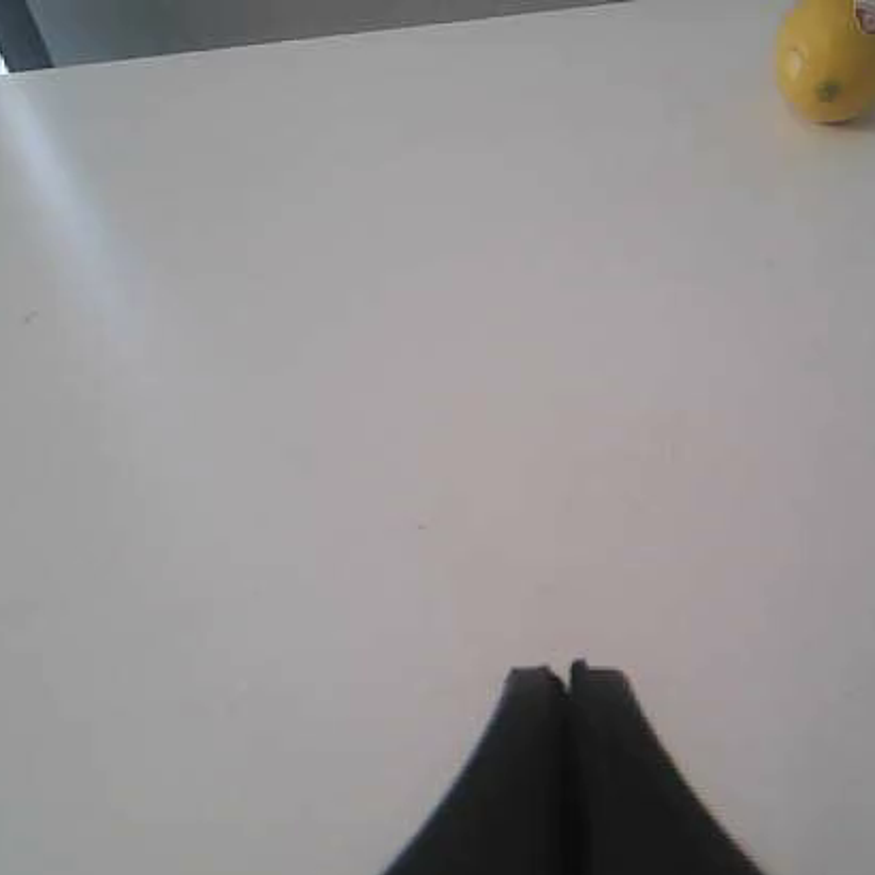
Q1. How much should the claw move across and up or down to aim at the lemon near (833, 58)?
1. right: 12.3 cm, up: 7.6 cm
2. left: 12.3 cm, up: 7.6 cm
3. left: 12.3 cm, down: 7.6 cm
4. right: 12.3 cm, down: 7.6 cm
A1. 1

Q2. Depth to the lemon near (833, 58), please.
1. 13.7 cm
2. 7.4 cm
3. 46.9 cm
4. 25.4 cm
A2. 3

